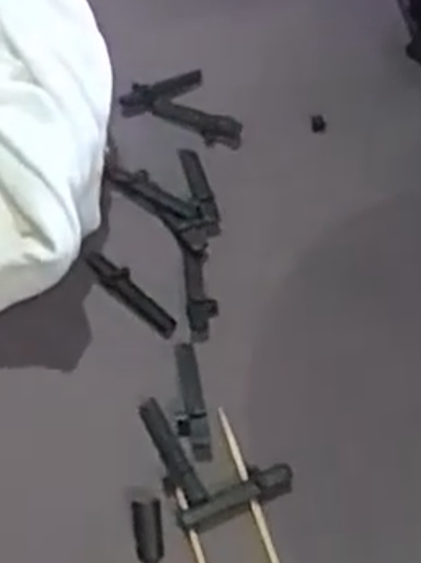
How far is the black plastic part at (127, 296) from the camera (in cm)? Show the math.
Endpoints: (88, 254), (175, 331)
Real size ≈ 3.9 cm
Apparent size = √((175 - 88)² + (331 - 254)²) = 116 px
Focal length ≈ 1050 px
Distance from the camera = focal length × real size / apparent size = 1050 × 3.9 / 116 = 35.3 cm
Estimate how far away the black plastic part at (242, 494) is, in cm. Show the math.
Endpoints: (178, 523), (292, 470)
Real size ≈ 3.7 cm
Apparent size = √((292 - 178)² + (523 - 470)²) = 126 px
Distance from the camera = focal length × real size / apparent size = 1050 × 3.7 / 126 = 30.8 cm
